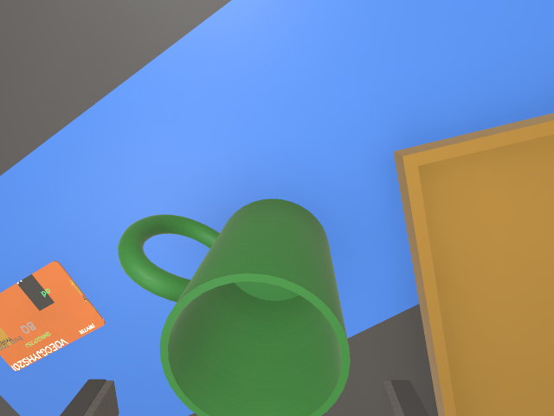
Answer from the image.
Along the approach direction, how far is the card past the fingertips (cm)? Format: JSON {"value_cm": 13.0}
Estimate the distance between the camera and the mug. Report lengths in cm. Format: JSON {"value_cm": 20.0}
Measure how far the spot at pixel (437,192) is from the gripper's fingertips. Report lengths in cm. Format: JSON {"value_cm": 15.3}
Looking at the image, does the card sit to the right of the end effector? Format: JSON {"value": false}
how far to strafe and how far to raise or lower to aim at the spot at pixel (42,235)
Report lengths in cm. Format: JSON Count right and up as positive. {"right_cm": -14.3, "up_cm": 0.0}
